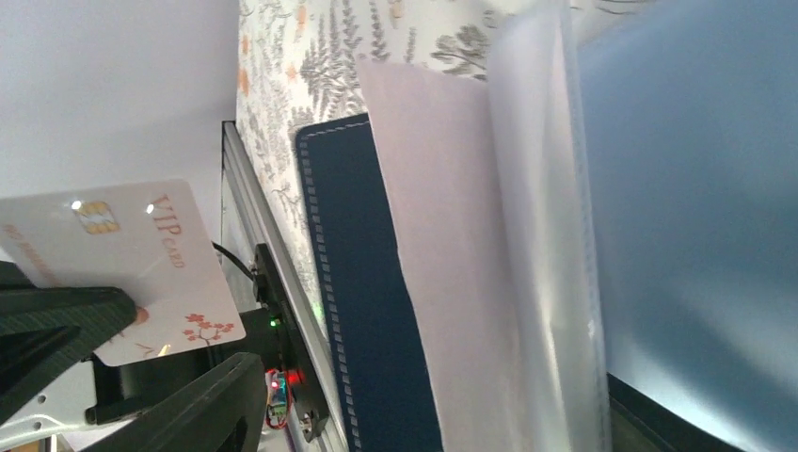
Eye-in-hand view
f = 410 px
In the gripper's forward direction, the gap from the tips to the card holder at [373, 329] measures 0.7 inches.
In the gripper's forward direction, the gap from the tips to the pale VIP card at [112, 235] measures 1.4 inches.
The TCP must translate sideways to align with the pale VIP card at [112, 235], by 3.6 inches to the left.
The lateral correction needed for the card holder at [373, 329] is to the left.
